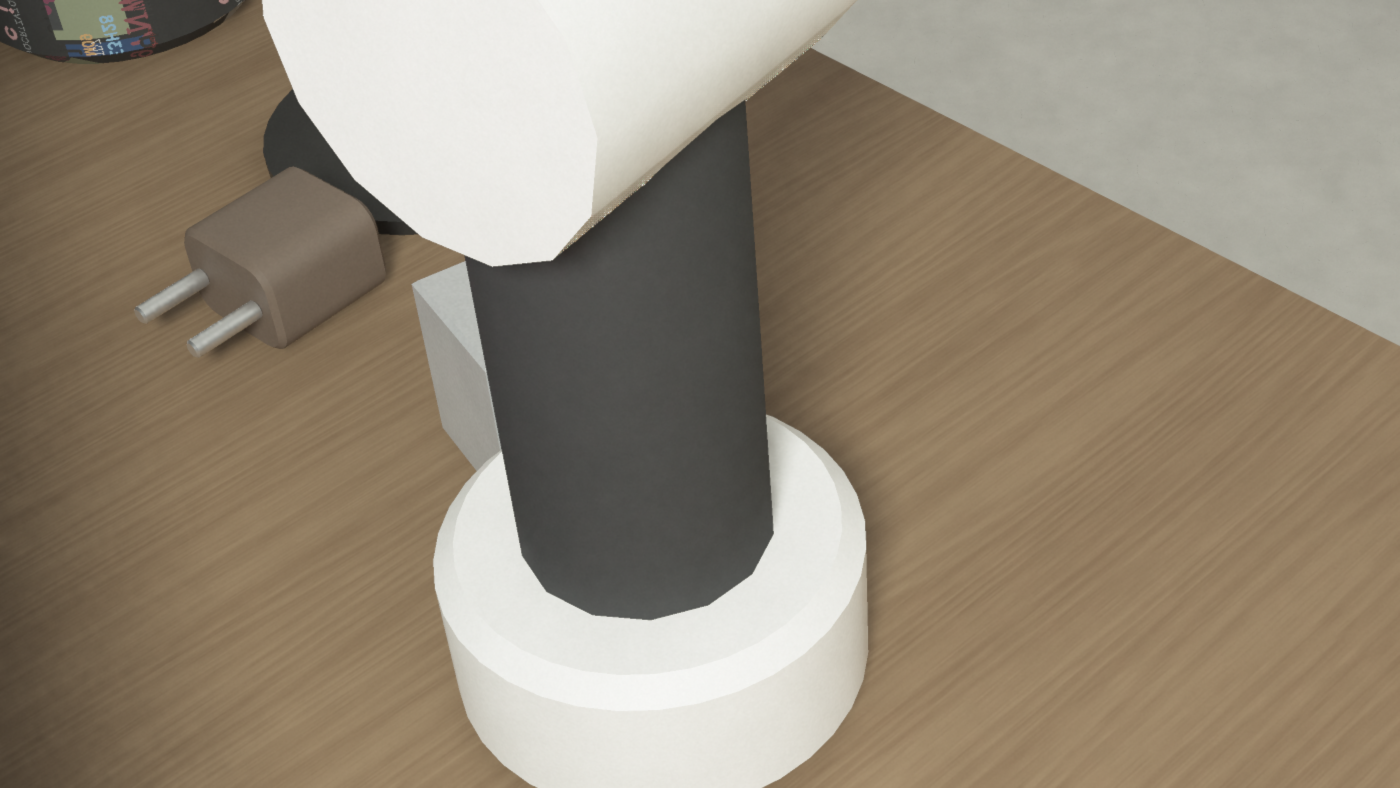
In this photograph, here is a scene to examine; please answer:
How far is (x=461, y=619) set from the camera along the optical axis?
0.321 meters

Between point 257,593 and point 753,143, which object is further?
point 753,143

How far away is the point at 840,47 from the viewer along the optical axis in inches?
88.00

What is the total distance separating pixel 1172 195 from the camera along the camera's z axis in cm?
197.8

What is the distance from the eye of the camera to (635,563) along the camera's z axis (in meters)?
0.307

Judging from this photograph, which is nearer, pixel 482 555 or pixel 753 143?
pixel 482 555

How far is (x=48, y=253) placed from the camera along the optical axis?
1.522 ft

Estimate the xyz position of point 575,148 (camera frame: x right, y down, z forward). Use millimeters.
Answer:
(-15, -30, 233)

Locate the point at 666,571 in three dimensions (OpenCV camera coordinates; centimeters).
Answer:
(-0.5, 2.8, 30.9)

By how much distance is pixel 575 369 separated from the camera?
0.281m

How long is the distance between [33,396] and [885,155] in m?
0.205

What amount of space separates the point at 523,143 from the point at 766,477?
96mm

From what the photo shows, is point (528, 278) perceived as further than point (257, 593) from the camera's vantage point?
No

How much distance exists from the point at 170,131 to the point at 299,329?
0.104 meters

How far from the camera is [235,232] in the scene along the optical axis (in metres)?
0.423

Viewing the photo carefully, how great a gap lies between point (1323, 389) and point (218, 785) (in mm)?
231

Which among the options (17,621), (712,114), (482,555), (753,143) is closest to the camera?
(712,114)

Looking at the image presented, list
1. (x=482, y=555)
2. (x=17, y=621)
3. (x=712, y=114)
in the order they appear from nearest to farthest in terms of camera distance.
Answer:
(x=712, y=114) < (x=482, y=555) < (x=17, y=621)

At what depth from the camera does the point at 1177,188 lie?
1986 mm

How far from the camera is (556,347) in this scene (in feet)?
0.914

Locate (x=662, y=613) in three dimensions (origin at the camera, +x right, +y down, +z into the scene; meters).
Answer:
(-0.006, 0.036, 0.315)

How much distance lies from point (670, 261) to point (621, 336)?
0.046 ft

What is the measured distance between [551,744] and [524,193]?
11.1 centimetres
